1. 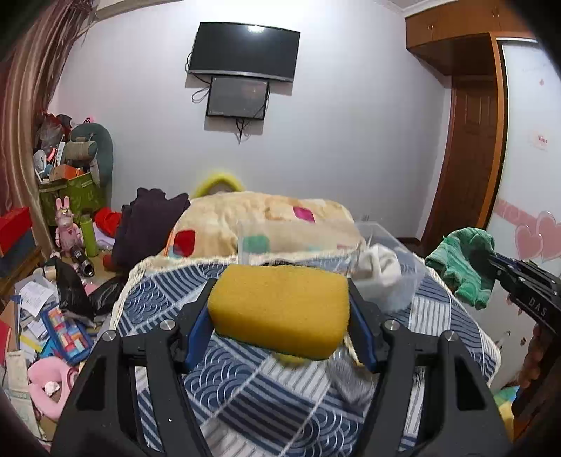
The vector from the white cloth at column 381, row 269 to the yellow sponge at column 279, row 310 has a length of 21.5 cm.
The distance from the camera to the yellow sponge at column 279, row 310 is 8.4 cm.
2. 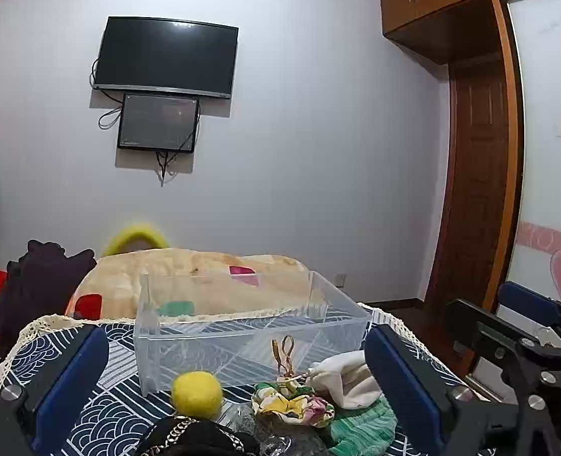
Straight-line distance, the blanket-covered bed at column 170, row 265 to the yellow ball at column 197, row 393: 63.9 cm.
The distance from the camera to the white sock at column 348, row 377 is 24.8 cm.
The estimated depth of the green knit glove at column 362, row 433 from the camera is 20.5 cm.
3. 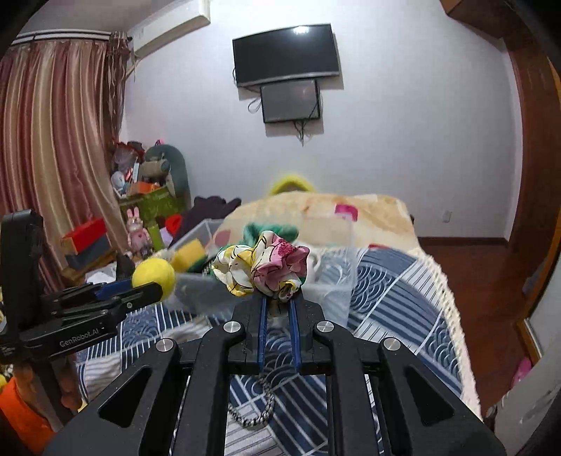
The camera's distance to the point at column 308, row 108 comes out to 123.6 cm.
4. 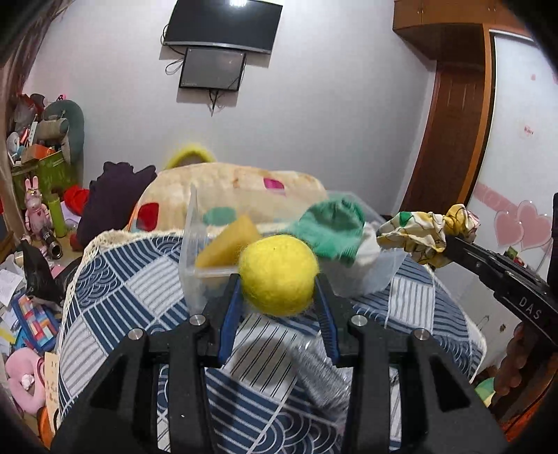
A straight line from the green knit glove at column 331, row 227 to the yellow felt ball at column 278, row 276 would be 11.6 cm long.
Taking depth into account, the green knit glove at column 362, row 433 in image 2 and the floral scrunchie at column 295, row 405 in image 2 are 6.6 cm apart.
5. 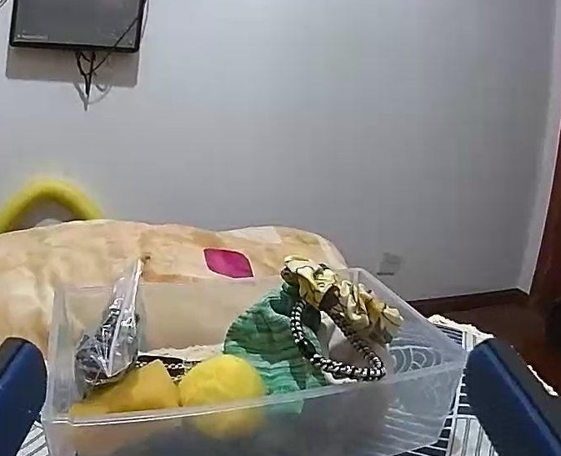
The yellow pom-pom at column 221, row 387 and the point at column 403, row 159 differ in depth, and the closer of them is the yellow pom-pom at column 221, row 387.
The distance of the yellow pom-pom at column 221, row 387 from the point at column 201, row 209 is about 144.5 cm.
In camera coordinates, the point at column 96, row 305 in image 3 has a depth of 10.8 cm.
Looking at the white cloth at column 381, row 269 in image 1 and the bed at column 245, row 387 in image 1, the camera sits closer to the bed.
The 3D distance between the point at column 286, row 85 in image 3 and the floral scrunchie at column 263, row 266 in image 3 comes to 147.6 cm.
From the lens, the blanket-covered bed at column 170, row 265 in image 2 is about 82.8 cm away.
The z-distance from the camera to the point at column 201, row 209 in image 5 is 168.1 cm.
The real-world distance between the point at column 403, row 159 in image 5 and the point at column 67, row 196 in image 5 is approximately 122.2 cm.
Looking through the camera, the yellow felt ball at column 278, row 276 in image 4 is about 10.6 cm away.
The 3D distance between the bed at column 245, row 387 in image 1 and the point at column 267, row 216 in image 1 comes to 61.2 cm.
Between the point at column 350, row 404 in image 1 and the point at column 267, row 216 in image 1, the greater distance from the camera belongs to the point at column 267, row 216 in image 1.
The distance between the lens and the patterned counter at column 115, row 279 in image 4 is 20.4 cm.
